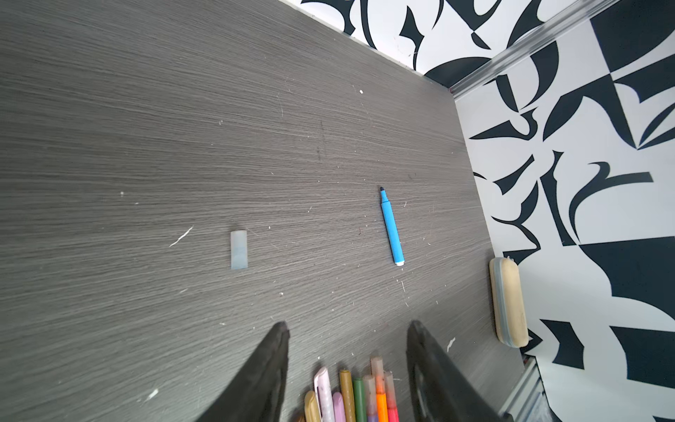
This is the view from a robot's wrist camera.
Only counting the approach direction, the blue pen at column 390, row 228 is forward of the fingertip plane by 260 mm.
Compared with the jaws, the blue pen at column 390, row 228 is off to the right.
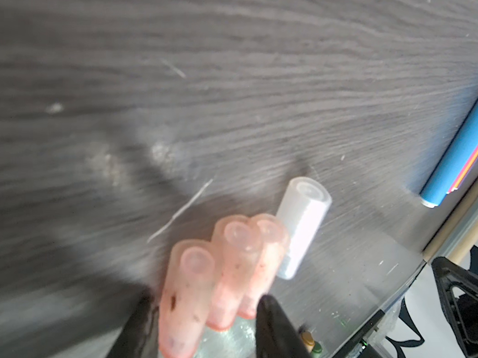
Only counting the approach direction, the caps at column 229, row 258 is forward of the fingertip plane by 6 mm.
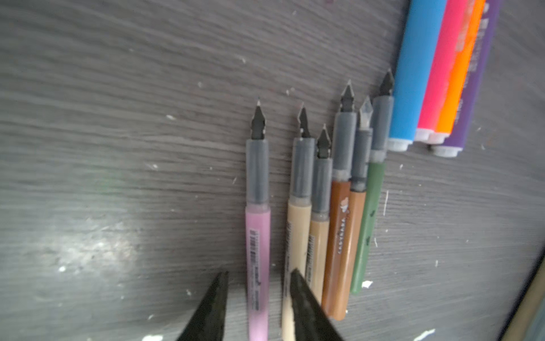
Only counting the approach direction, the pink pen at column 258, row 236 is forward of the fingertip plane by 5 mm.
